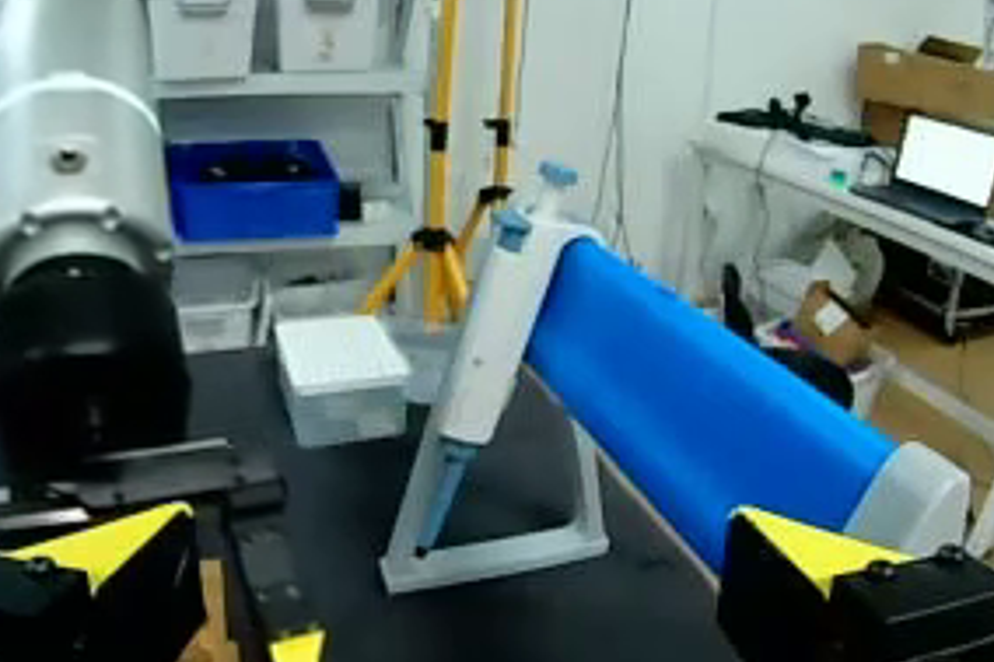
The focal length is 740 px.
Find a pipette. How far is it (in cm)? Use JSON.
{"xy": [491, 316], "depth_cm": 35.0}
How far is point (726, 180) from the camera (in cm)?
288.2
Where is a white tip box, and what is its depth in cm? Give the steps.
Location: (348, 366)
Edges: (280, 387), (411, 366)
Size in the image = √((411 - 280)² + (387 - 366)²) = 133 px
Physical size ≈ 11.7 cm
Distance from the camera = focal length · physical size / size in the image = 740 · 11.7 / 133 = 65.1 cm
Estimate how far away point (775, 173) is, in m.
2.107
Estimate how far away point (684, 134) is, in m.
2.815
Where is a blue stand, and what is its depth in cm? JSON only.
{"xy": [684, 408], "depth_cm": 25.0}
